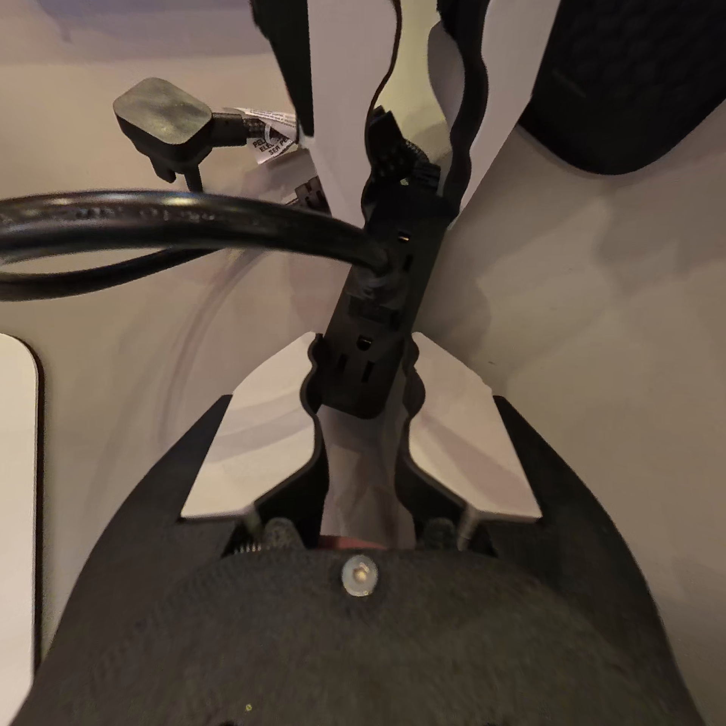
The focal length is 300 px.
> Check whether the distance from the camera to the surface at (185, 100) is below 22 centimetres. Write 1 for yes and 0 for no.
1
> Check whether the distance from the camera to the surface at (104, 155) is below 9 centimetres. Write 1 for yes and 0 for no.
0
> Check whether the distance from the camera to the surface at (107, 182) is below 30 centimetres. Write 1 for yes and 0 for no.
1
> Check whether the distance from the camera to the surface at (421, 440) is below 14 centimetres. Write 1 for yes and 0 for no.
1
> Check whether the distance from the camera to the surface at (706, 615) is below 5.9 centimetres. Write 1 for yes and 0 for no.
0
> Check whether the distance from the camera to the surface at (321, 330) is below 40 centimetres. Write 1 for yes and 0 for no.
1
